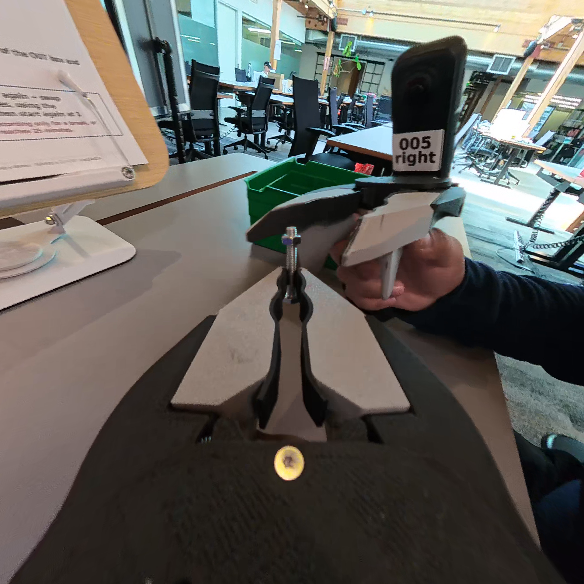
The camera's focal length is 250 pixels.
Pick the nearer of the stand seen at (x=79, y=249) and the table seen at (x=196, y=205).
The stand.
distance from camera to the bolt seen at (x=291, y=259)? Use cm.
About 13.3 centimetres.
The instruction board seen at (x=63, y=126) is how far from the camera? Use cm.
About 22.6 centimetres.
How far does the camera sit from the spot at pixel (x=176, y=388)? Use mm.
About 68 millimetres.
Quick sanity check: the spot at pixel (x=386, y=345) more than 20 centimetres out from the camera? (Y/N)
N.
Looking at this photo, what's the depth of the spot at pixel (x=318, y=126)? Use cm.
About 221.7 centimetres.
